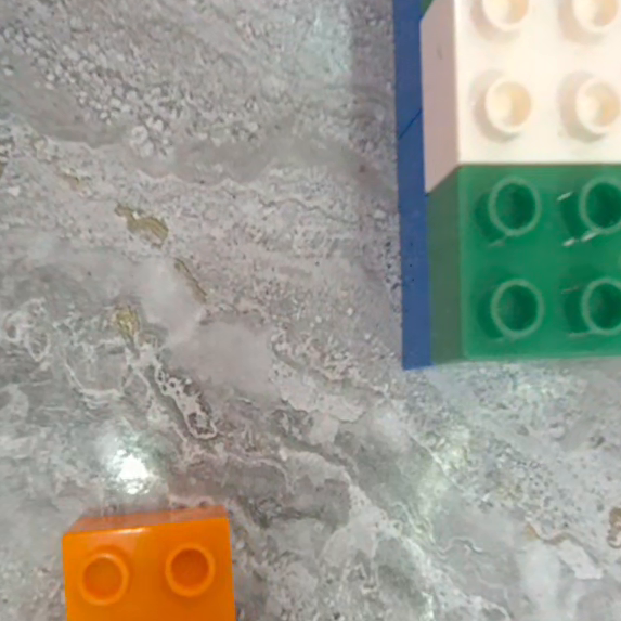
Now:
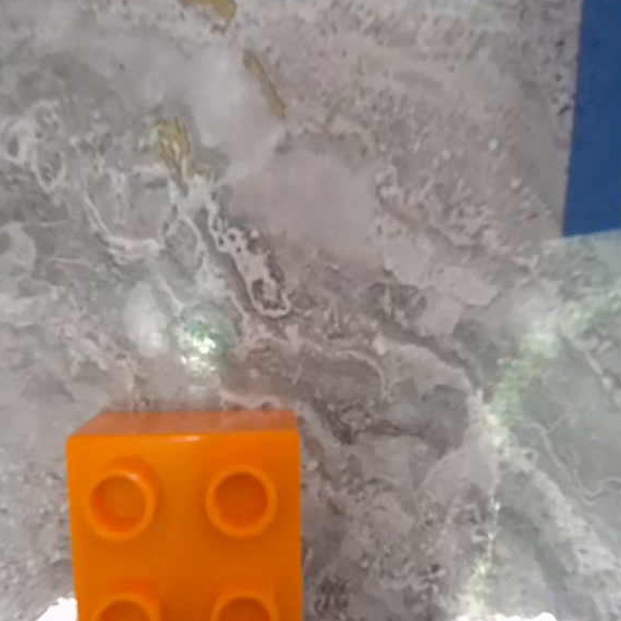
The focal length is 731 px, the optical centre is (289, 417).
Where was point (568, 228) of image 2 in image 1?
[405, 364]
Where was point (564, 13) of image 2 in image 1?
[388, 225]
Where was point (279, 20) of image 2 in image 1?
[197, 237]
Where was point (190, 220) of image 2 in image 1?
[141, 374]
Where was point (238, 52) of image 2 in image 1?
[171, 260]
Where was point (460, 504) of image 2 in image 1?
[350, 566]
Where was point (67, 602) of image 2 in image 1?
out of view
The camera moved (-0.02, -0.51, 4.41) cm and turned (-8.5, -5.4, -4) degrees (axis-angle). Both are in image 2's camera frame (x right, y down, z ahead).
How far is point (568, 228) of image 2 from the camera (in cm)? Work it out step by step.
In image 1: (405, 364)
Lens distortion: small, but non-square pixels can throw off triangulation
Depth by eye ≈ 11.3 cm
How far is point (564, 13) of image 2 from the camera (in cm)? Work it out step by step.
In image 1: (388, 225)
Lens distortion: small, but non-square pixels can throw off triangulation
Depth by eye ≈ 10.9 cm
